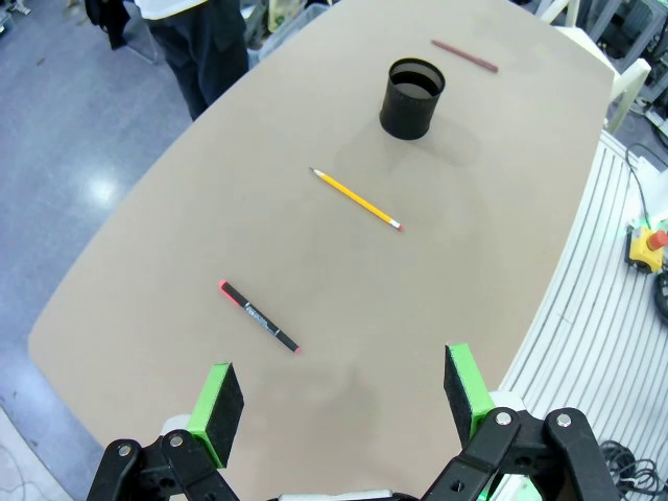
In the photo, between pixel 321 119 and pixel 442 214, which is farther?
pixel 321 119

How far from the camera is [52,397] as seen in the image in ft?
4.251

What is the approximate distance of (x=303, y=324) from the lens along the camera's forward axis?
18.83 inches

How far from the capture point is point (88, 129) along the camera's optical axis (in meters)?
1.699

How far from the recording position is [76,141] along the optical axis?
1678mm

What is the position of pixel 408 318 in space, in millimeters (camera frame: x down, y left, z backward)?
(80, -96, -483)

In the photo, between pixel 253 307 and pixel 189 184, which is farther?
pixel 189 184

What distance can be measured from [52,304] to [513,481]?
2.699 feet

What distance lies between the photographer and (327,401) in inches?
17.69

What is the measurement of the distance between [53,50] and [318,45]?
2.679 metres

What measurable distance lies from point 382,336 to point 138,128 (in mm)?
1787

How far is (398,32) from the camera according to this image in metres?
0.647

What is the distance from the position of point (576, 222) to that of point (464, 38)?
44.8cm

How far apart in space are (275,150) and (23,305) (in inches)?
67.72

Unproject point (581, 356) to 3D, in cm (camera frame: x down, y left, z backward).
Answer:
(18.9, -47.3, -60.1)

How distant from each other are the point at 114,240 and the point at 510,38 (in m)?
0.861

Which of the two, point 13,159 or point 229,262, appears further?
point 13,159

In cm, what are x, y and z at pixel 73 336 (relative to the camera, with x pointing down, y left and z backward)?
(11.7, 38.8, -46.1)

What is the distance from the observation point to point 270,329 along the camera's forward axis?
0.464 metres

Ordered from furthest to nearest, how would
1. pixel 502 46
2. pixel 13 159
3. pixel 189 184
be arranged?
pixel 13 159 > pixel 502 46 > pixel 189 184

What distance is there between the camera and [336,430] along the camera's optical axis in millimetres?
438

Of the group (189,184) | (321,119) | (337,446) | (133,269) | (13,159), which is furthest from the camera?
(13,159)

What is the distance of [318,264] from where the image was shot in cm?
50.3
